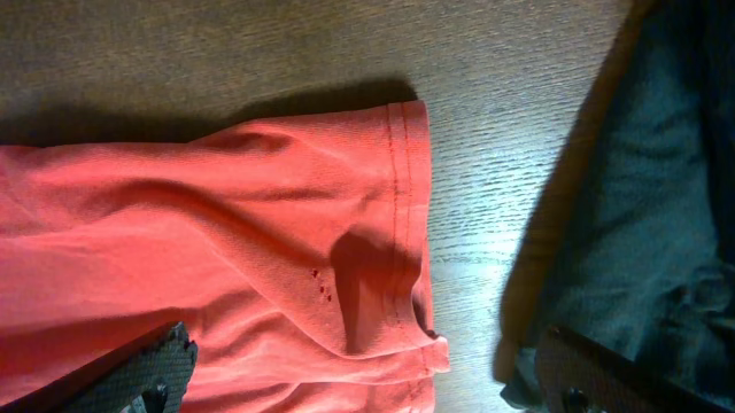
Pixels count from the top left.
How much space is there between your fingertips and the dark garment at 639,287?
14.2 cm
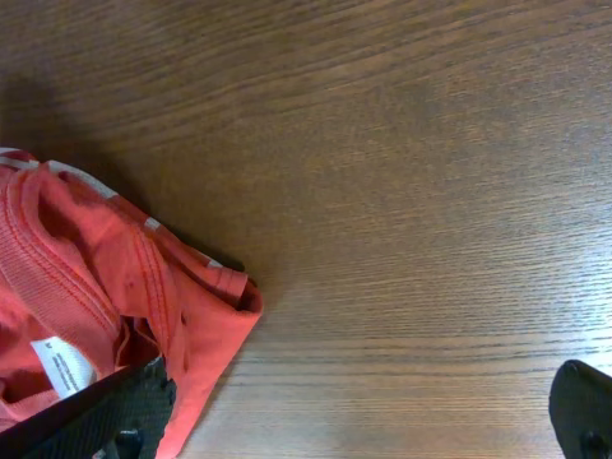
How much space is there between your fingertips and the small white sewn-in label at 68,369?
16.7 cm
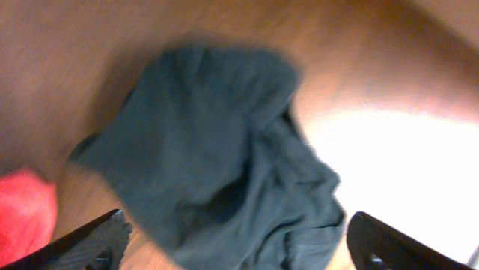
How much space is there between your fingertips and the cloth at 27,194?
29.2 cm
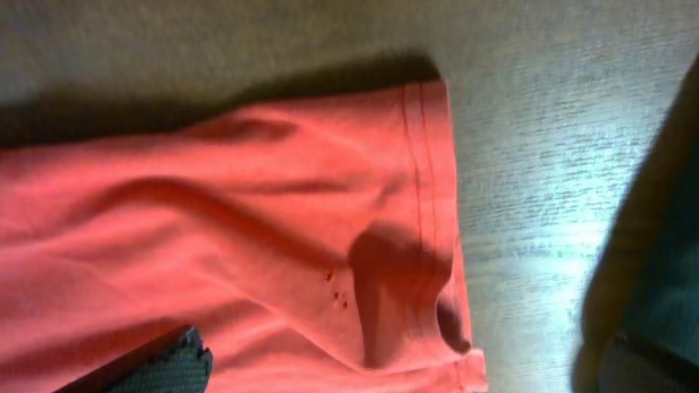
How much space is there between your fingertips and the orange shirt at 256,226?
10.0 cm
